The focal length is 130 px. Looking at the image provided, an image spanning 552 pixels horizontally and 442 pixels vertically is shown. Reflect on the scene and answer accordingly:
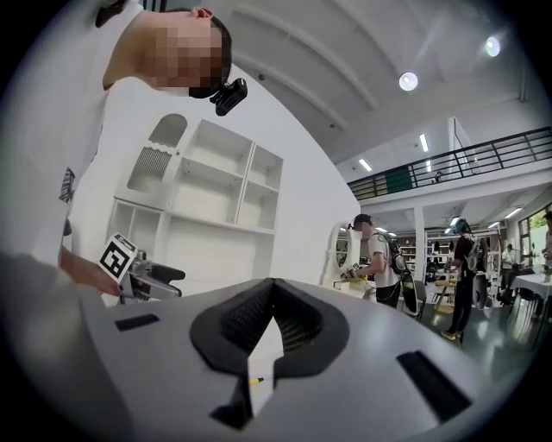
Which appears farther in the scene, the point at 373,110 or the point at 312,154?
the point at 373,110

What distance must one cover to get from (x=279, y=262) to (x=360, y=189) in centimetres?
417.6

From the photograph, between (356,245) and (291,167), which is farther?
(356,245)

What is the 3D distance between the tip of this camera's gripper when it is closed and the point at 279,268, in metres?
1.11

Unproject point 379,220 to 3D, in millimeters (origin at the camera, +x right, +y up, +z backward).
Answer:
(4019, -119, -4263)

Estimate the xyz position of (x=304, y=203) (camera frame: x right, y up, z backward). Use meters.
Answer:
(0.316, 0.155, -1.396)

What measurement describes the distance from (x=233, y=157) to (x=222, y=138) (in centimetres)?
18.9

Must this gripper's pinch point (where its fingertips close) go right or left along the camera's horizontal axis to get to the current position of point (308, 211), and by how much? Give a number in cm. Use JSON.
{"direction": "right", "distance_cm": 36.4}

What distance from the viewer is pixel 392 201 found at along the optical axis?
9.385 ft

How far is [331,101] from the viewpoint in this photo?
350.2cm

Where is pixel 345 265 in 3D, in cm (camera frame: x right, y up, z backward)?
(98.3, -67.9, -165.8)

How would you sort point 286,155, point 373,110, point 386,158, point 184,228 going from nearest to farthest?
point 184,228 < point 286,155 < point 373,110 < point 386,158

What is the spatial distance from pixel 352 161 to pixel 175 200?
594.7cm

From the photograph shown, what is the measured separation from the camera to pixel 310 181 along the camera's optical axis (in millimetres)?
1495

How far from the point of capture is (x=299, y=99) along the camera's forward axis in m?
3.58

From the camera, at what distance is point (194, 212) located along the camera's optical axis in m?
0.84

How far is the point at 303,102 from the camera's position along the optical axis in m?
3.63

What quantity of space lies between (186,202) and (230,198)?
0.33m

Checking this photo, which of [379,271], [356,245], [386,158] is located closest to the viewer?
[379,271]

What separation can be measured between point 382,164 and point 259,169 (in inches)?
225.30

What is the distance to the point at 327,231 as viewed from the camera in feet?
5.14

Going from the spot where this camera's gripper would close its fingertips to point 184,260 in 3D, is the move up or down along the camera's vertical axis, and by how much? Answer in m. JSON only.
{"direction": "down", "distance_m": 0.246}

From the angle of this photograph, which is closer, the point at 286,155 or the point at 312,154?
the point at 286,155

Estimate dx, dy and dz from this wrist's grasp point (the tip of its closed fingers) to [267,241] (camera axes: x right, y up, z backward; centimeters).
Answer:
(-5.4, -12.4, -85.4)

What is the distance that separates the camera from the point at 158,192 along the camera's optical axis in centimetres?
52.0

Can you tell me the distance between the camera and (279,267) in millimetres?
1136

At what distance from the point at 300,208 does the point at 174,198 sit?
1.11 metres
